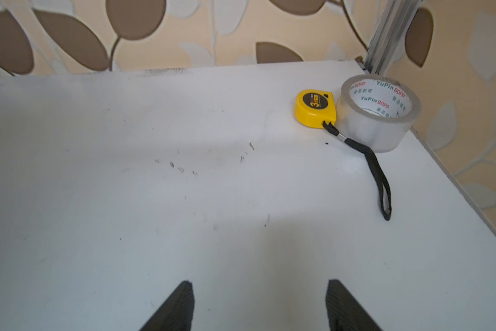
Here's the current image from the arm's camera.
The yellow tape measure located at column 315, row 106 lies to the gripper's right.
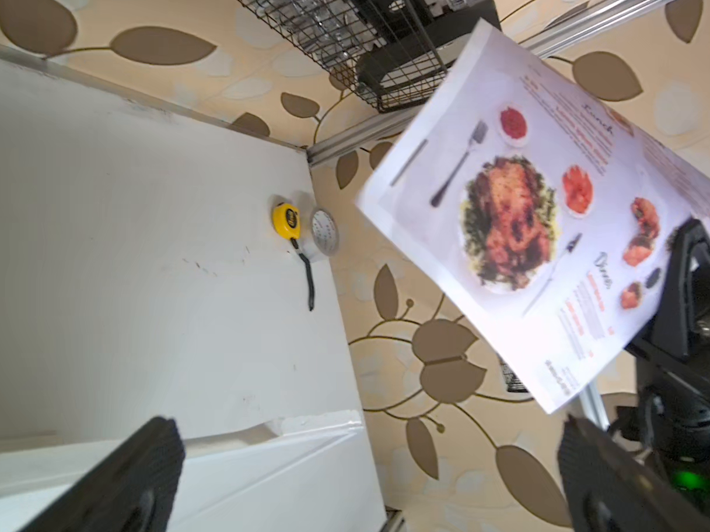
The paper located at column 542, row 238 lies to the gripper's right.
